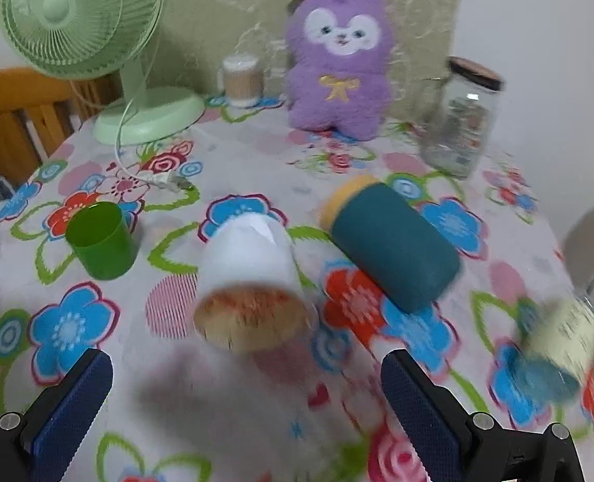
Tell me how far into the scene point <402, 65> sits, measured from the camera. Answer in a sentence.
I'd estimate 0.409m.

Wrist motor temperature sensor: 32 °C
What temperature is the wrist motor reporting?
The wrist motor is reporting 32 °C.

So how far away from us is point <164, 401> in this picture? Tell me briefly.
Looks like 0.173m.

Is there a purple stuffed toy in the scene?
Yes, a fluffy purple toy is sitting toward the back of the table.

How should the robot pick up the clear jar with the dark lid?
It should grip the jar gently but firmly around its body, since it looks like glass and could break if dropped.

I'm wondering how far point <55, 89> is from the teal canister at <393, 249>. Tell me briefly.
Close to 0.628m.

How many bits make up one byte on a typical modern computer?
Eight bits

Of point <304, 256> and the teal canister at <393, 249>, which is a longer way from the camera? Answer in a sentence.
That would be point <304, 256>.

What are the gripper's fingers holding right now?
The gripper isn't holding anything; its fingers are open and empty.

